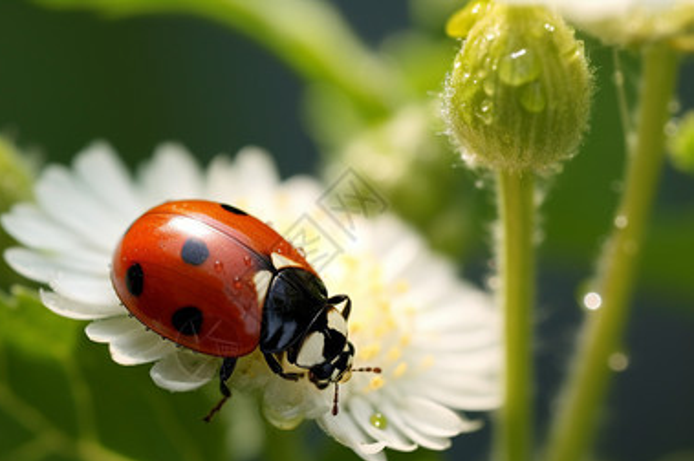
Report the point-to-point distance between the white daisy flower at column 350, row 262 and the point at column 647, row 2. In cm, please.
1.7

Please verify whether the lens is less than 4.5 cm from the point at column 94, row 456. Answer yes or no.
no

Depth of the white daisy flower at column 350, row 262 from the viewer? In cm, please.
6.7

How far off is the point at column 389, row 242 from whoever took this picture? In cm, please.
6.9

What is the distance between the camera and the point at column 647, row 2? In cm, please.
5.3

